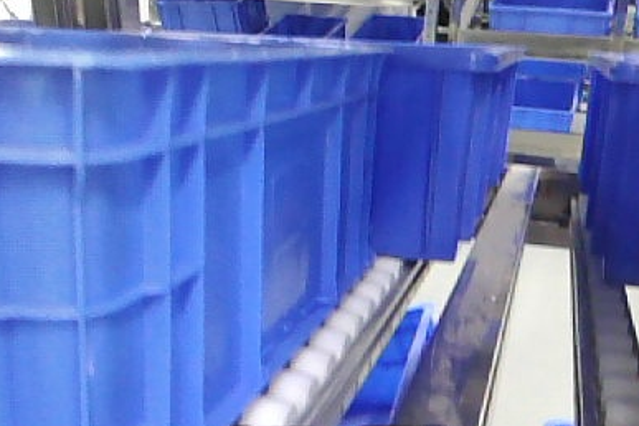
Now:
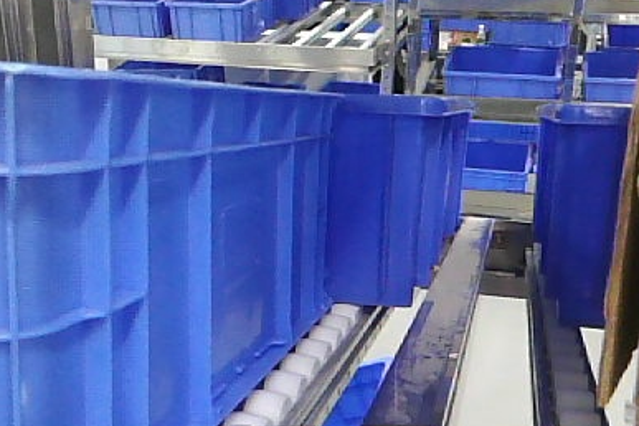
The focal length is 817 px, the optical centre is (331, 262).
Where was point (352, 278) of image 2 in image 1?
[396, 232]
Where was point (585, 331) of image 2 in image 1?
[630, 289]
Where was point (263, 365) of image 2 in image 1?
[309, 323]
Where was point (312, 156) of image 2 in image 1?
[360, 115]
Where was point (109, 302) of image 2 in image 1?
[169, 278]
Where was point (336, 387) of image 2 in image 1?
[378, 343]
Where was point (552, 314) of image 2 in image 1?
[597, 272]
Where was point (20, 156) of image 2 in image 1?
[87, 145]
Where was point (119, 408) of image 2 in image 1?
[177, 376]
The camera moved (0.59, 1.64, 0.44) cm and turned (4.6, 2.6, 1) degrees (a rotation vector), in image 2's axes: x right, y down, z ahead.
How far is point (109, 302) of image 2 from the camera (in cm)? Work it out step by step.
Match in image 1: (169, 278)
Lens distortion: small
Corrected for the turn = (169, 278) rotated by (-4.6, -2.6, -1) degrees = (130, 348)
Disparity in y = 348 - 302 = 46 px
Pixels from centre = 348 - 262 = 86 px
Depth = (focal length × move down - pixels from centre × move ahead) / disparity = (817 × 1.64 - 86 × 0.44) / 46 = (1339.88 - 37.84) / 46 = 1302.04 / 46 = 28.3 cm
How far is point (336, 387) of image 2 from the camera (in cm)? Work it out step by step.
Match in image 1: (378, 343)
Lens distortion: small
Corrected for the turn = (378, 343) rotated by (-4.6, -2.6, -1) degrees = (343, 409)
Disparity in y = 409 - 387 = 22 px
Pixels from centre = 409 - 262 = 147 px
Depth = (focal length × move down - pixels from centre × move ahead) / disparity = (817 × 1.64 - 147 × 0.44) / 22 = (1339.88 - 64.68) / 22 = 1275.2 / 22 = 58.0 cm
